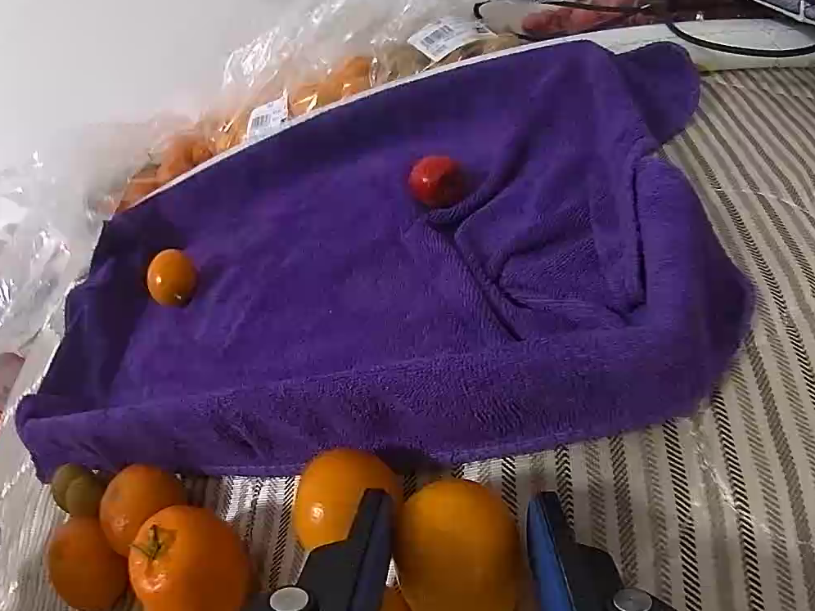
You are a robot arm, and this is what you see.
After a pan to centre the orange fruit at (192, 576) that stops halfway, on which side of centre does the orange fruit at (192, 576) remain, right or left?
[A] left
[B] right
Answer: [A]
If the image were rotated by 180 degrees, would the orange fruit at (192, 576) lie to the left or right of the small red fruit at (438, 184)?
[A] left
[B] right
Answer: [B]
Reading the image from its top edge downward, does the small red fruit at (438, 184) come after the orange fruit at (192, 576)?
[A] yes
[B] no
Answer: [B]
